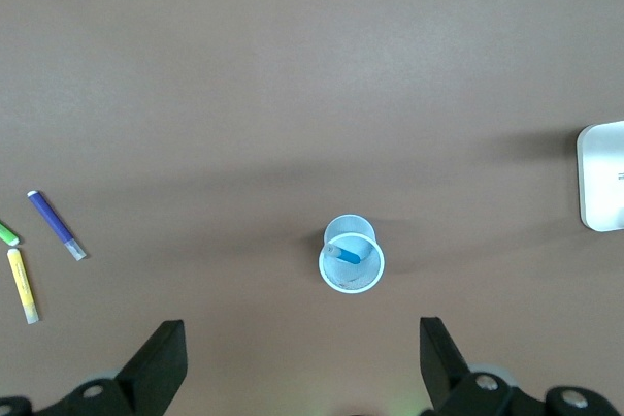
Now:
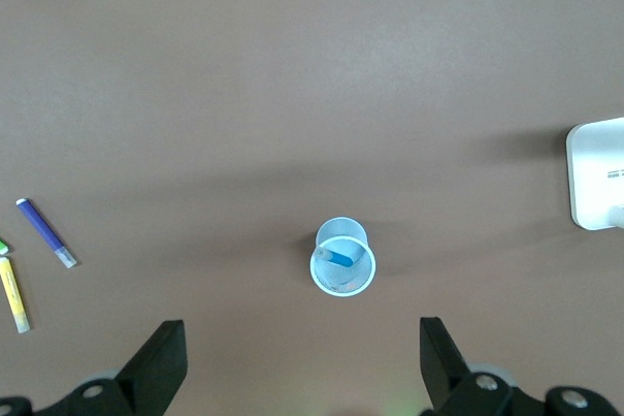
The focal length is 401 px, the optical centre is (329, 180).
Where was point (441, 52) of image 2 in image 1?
[453, 50]
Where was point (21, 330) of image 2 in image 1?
[30, 321]
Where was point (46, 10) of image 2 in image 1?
[61, 4]
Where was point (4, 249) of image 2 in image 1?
[15, 240]
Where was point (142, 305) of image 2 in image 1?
[150, 298]
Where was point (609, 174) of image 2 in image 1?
[619, 176]
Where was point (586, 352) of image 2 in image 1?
[592, 354]
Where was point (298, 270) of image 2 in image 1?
[307, 267]
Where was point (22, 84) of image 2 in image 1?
[35, 77]
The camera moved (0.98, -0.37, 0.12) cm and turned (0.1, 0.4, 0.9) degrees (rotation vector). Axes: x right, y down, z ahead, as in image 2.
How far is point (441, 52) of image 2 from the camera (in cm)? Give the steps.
Same point in image 1: (453, 50)
Lens distortion: small
With the camera's turn undone = (453, 50) rotated by (-0.1, -0.4, -0.9) degrees = (448, 49)
Shift in x = 448 - 441 = 7 px, too small to triangulate
Estimated depth ≈ 58.8 cm
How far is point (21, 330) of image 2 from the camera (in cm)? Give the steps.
Same point in image 1: (30, 321)
Lens distortion: small
With the camera's turn undone = (30, 321) rotated by (-0.1, -0.4, -0.9) degrees = (28, 327)
Shift in x = 28 - 21 = 7 px, too small to triangulate
Estimated depth ≈ 67.0 cm
